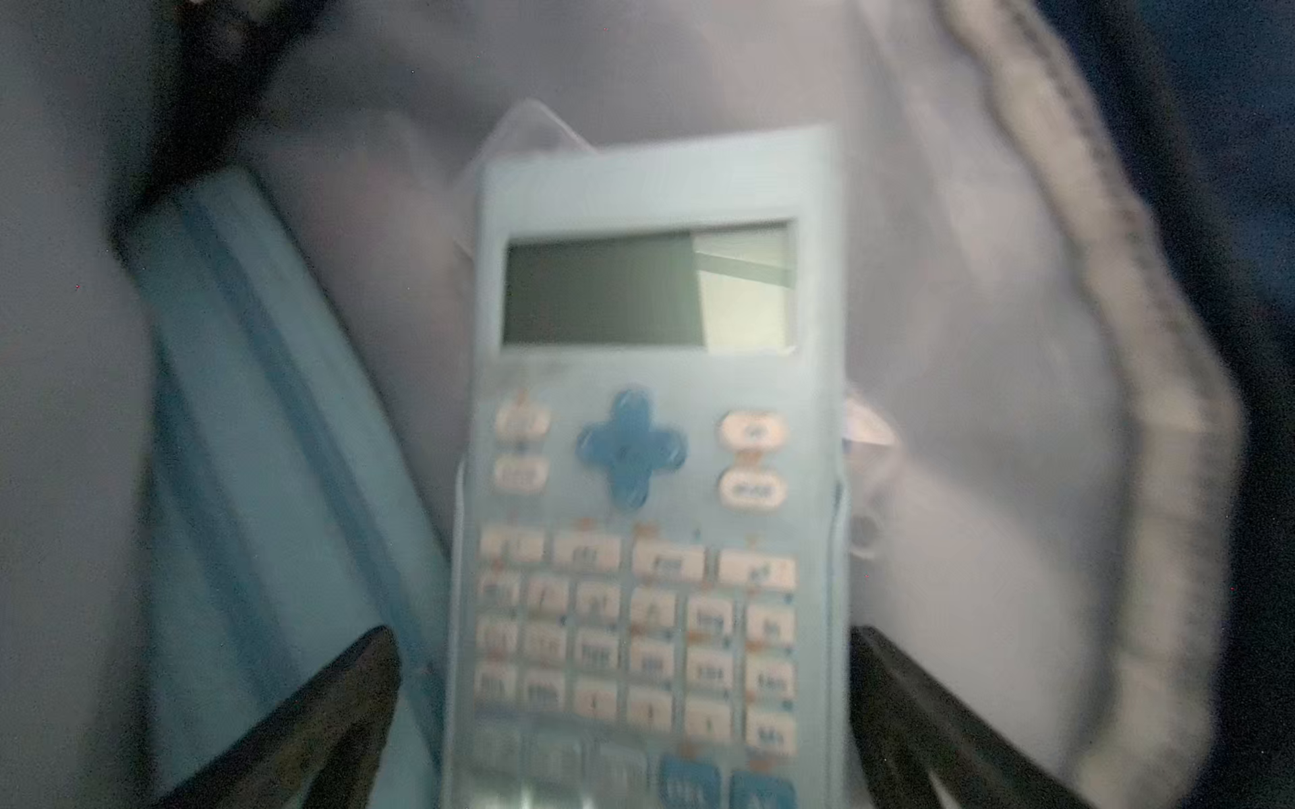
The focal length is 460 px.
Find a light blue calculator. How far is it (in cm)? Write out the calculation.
Pixel: (649, 672)
Endpoints: (465, 468), (841, 468)
Size in the image = 841 - 465 = 376 px
Real size ~ 7.3 cm
Distance from the camera = focal length * real size / size in the image = 460 * 7.3 / 376 = 8.9 cm
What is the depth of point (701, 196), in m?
0.09
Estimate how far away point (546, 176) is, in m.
0.10
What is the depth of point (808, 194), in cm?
8.1
